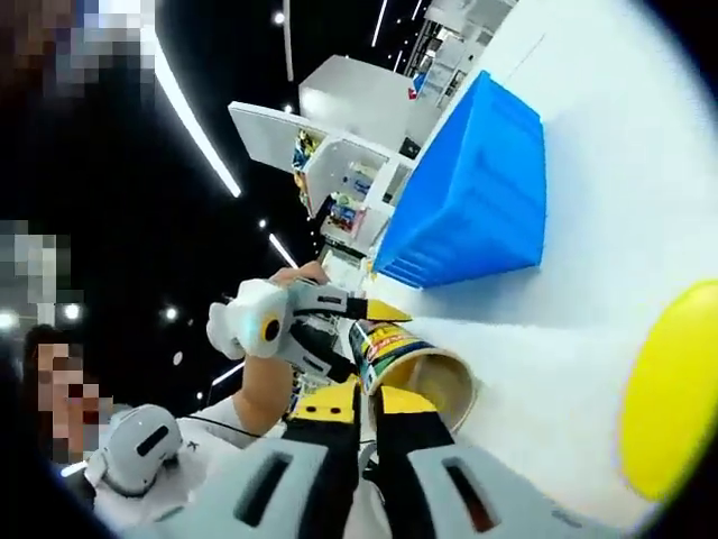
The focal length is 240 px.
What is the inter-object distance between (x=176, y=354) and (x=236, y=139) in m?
3.360

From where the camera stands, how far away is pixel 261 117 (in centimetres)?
116.4

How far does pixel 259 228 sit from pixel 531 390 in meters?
4.726

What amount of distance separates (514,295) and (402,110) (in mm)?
3079

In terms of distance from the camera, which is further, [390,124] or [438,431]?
[390,124]

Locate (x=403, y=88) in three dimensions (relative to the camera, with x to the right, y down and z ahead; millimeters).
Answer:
(450, -2555, 2570)

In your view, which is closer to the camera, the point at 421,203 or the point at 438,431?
the point at 438,431

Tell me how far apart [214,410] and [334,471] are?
46.1cm

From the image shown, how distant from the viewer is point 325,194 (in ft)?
5.442

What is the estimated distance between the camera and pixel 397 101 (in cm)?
247.6

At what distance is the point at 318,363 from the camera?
24.6cm

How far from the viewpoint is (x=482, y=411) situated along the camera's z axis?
11.2cm

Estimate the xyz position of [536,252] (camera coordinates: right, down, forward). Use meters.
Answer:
(0.100, -0.011, 0.117)

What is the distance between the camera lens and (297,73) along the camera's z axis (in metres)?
2.450

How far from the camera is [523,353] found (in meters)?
0.106

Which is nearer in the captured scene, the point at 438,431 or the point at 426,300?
the point at 438,431

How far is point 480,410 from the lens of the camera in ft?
0.375
